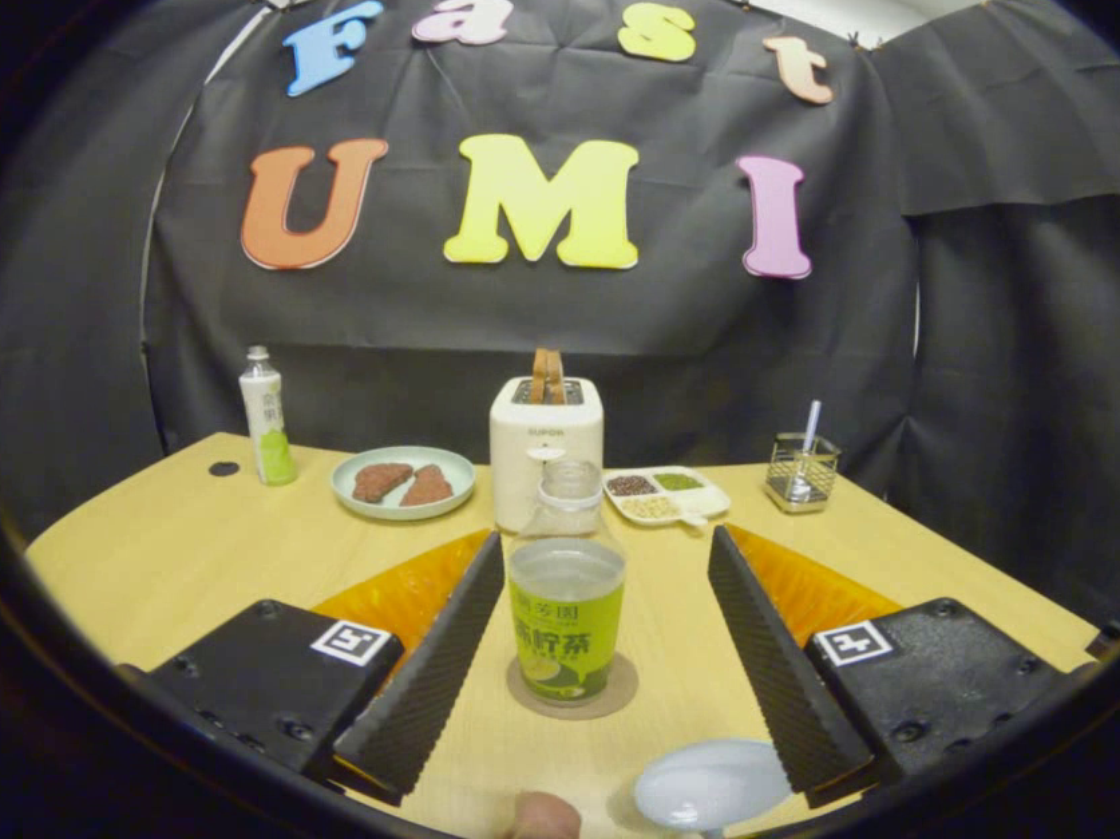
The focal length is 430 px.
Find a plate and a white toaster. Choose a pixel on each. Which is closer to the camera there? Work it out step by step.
Plate: at (414, 455), depth ~ 60.2 cm
White toaster: at (538, 432), depth ~ 43.1 cm
Compare the depths: 43.1 < 60.2
Closer to the camera: white toaster
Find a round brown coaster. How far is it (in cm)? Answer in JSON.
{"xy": [621, 680], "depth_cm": 23.4}
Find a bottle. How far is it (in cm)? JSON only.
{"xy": [258, 382], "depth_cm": 42.0}
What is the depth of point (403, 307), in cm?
68.0
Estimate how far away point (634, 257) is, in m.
0.758
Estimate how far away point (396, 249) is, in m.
0.669
